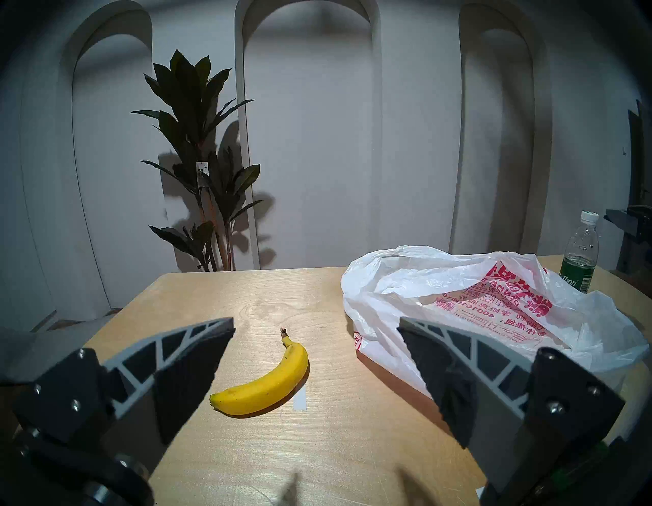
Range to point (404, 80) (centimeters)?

130.0 centimeters

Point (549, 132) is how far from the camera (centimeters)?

145.4 centimeters

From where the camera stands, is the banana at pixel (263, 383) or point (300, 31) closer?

the banana at pixel (263, 383)

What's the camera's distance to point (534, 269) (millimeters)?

362 millimeters

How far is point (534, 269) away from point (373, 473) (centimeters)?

38.9 centimeters

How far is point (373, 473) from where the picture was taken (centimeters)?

18.6 centimeters

